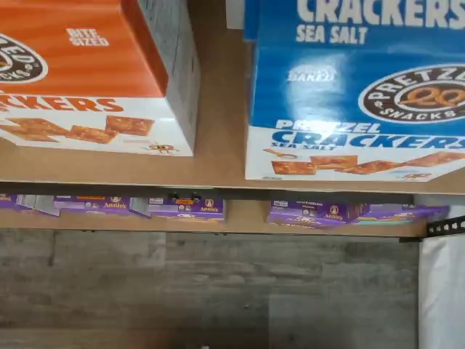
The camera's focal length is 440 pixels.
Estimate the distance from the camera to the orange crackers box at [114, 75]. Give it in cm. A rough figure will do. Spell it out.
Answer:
nineteen centimetres
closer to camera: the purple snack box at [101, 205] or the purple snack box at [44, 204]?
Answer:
the purple snack box at [101, 205]
